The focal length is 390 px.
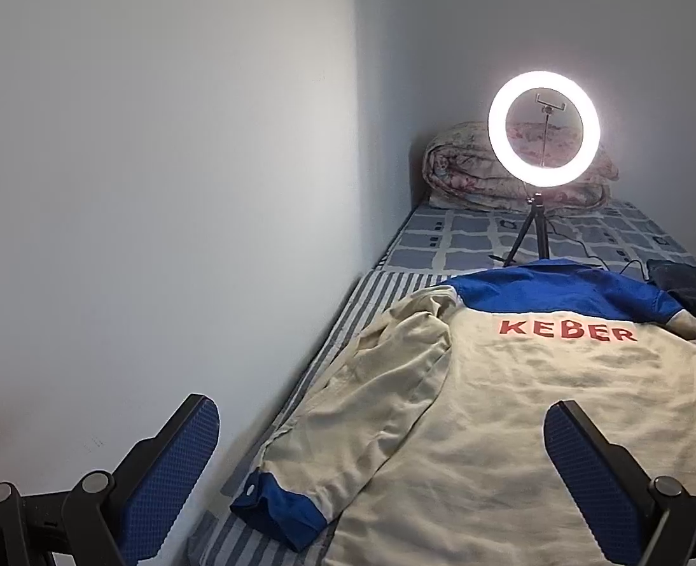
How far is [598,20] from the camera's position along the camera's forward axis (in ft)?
4.070

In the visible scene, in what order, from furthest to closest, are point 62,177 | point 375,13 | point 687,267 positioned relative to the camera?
point 375,13 → point 687,267 → point 62,177

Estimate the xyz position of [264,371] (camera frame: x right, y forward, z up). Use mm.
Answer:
(-117, 531, -122)

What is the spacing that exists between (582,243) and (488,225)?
13.12 inches

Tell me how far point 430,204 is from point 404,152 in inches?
9.87

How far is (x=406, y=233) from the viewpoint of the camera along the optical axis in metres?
1.229

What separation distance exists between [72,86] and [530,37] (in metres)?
1.860

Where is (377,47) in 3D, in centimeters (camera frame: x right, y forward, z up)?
(7.3, 98.2, 67.6)

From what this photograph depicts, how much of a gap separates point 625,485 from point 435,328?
546mm

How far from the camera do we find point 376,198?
1020 millimetres

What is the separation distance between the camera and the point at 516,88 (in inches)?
30.01

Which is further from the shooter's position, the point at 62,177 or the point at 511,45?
the point at 511,45

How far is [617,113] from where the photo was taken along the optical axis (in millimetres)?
1395

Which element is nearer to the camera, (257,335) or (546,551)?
(546,551)

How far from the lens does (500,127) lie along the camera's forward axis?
0.800m

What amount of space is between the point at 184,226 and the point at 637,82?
197.5 centimetres

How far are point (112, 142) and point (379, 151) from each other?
0.849m

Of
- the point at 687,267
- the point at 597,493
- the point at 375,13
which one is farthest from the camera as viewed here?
the point at 375,13

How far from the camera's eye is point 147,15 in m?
0.262

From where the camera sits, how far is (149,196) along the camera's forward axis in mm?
318

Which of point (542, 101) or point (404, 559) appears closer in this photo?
point (404, 559)

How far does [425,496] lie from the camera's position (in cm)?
36.7

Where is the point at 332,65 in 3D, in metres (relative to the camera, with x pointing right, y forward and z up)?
(-0.038, 0.695, 0.431)
